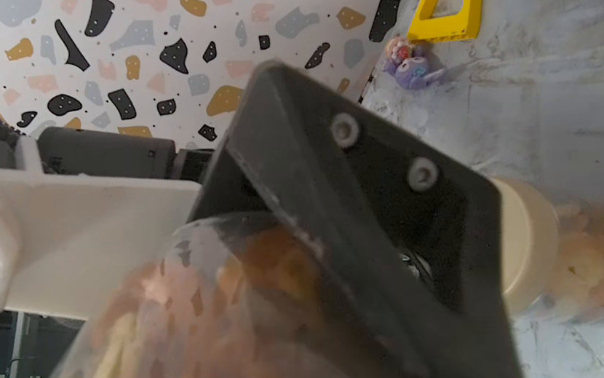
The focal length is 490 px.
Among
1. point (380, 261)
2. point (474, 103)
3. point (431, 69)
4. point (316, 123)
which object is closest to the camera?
point (380, 261)

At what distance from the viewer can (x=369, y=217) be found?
85 mm

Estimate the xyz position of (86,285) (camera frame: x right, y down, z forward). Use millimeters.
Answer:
(-63, 26, 134)

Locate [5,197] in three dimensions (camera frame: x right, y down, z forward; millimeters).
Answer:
(-74, 2, 114)

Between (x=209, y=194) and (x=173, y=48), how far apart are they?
1.903 feet

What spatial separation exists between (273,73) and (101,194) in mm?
58

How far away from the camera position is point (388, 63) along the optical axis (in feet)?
1.910

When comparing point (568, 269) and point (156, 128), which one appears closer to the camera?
point (568, 269)

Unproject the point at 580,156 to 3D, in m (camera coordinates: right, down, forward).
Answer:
(0.210, -0.021, 0.401)

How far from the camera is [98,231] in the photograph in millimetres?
131

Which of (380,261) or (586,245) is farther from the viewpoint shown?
(586,245)

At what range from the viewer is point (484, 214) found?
0.356 ft

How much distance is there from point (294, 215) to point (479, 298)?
0.034m

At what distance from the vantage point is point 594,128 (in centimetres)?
39.6

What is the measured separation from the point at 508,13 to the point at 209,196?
17.92 inches

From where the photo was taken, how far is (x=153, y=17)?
2.055 feet

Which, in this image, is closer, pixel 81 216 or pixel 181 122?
pixel 81 216

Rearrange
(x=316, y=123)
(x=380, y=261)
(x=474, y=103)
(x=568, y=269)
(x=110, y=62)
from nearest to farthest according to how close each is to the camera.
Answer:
(x=380, y=261) → (x=316, y=123) → (x=568, y=269) → (x=474, y=103) → (x=110, y=62)

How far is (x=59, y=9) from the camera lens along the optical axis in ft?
1.925

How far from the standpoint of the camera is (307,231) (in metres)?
0.083

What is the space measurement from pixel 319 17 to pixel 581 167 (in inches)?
15.91

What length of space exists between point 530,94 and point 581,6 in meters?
0.069

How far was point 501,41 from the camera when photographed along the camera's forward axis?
492 mm
